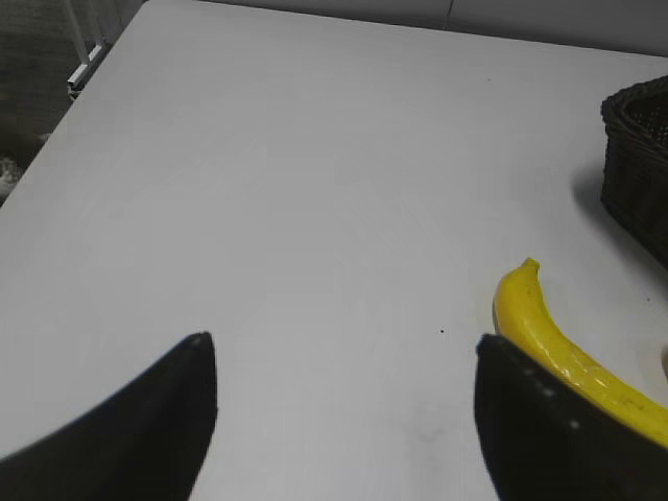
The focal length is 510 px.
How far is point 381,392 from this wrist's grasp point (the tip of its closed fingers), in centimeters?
25.2

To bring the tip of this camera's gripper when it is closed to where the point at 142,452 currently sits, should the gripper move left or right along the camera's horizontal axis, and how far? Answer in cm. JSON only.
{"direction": "left", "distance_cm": 3.3}

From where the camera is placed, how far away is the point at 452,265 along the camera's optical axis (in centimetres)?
43.6

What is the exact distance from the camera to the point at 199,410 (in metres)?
0.11

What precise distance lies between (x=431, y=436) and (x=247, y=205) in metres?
0.25

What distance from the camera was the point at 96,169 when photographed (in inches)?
19.07

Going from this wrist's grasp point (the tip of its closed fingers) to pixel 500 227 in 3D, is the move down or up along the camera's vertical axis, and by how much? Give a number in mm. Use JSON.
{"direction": "up", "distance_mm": 41}

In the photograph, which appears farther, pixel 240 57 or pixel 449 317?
pixel 240 57

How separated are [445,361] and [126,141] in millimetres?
370

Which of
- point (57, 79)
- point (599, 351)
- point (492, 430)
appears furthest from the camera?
point (57, 79)

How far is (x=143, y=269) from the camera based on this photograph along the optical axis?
0.41m

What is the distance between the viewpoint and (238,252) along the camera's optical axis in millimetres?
431

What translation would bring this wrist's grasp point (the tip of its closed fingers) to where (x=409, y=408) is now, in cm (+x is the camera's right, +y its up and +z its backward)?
(4.7, -8.6, -23.2)

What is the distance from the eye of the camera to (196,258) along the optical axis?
0.42m

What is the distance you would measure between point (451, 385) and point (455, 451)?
45 millimetres

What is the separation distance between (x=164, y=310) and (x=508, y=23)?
59.1 cm

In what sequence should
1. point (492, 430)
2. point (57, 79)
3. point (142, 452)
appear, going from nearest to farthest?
point (142, 452), point (492, 430), point (57, 79)

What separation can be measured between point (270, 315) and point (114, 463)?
0.32 metres

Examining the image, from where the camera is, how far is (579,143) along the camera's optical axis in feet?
1.82

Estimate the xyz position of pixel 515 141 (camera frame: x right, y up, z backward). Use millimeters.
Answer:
(191, 102, -552)

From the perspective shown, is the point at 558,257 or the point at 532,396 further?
the point at 558,257

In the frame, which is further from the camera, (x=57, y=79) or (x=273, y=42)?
(x=57, y=79)

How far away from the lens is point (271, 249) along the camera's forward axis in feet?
1.43

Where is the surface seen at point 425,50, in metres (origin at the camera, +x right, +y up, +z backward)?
(0.113, 0.238, -0.661)

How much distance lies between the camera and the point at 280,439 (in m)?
0.33

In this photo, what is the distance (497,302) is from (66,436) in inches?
14.15

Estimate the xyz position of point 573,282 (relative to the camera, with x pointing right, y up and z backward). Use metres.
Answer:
(0.198, -0.039, -0.432)
